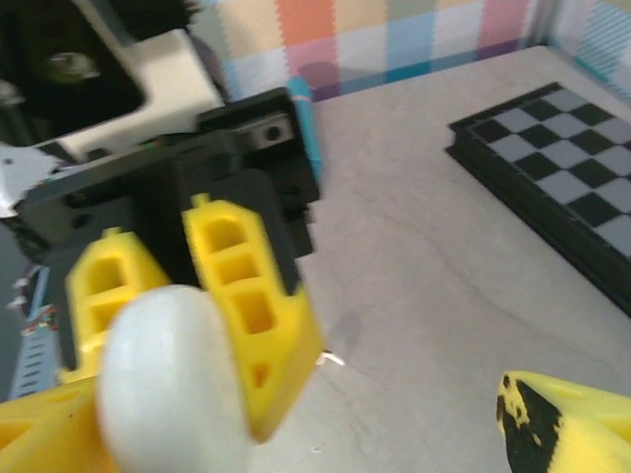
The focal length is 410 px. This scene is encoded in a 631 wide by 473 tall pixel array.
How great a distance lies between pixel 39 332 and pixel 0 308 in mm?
84

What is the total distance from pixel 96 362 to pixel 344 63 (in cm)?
71.2

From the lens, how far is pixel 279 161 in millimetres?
150

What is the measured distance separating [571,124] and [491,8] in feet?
1.059

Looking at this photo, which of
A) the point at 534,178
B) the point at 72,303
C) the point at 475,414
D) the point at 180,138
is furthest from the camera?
the point at 534,178

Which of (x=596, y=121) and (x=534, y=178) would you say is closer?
(x=534, y=178)

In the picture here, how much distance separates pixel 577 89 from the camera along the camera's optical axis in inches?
24.70

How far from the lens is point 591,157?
47.8cm

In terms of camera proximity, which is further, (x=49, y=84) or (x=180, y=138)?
(x=180, y=138)

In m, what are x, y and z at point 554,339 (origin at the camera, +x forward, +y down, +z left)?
(0.390, 0.098, -0.226)

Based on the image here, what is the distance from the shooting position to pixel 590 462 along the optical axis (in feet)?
0.212

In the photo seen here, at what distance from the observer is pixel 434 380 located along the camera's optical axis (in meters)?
0.378

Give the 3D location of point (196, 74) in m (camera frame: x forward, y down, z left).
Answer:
(0.130, -0.052, 0.038)

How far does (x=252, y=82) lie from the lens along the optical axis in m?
0.702

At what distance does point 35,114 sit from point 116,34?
0.029 m

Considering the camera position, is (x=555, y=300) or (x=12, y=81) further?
(x=555, y=300)

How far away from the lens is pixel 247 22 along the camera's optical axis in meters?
0.631

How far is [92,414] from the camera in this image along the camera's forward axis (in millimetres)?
77

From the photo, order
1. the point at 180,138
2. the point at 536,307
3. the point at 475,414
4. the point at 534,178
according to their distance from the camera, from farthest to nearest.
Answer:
1. the point at 534,178
2. the point at 536,307
3. the point at 475,414
4. the point at 180,138

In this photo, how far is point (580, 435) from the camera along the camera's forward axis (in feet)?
0.218

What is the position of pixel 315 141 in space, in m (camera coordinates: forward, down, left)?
(0.582, -0.133, 0.000)

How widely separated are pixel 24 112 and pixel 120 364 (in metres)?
0.066

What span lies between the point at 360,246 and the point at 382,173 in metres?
0.129
